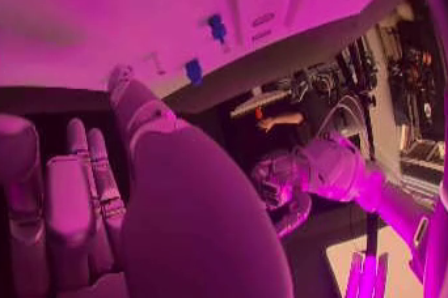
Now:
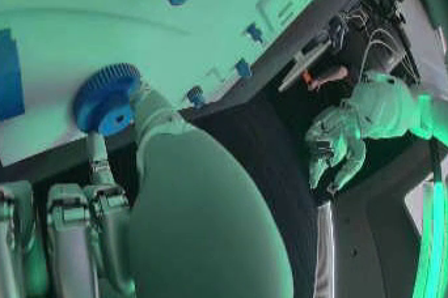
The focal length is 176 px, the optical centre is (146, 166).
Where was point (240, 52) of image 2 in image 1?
[194, 49]
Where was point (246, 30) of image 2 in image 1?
[208, 21]
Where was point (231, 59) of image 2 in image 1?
[180, 52]
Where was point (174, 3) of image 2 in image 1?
moved
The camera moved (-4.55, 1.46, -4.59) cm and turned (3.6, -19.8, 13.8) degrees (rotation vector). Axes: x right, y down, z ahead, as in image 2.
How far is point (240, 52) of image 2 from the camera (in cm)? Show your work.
In image 1: (194, 49)
Lens distortion: too large to triangulate
Estimated depth ~ 20.9 cm
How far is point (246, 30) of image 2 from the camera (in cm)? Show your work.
In image 1: (208, 21)
Lens distortion: too large to triangulate
Estimated depth ~ 16.4 cm
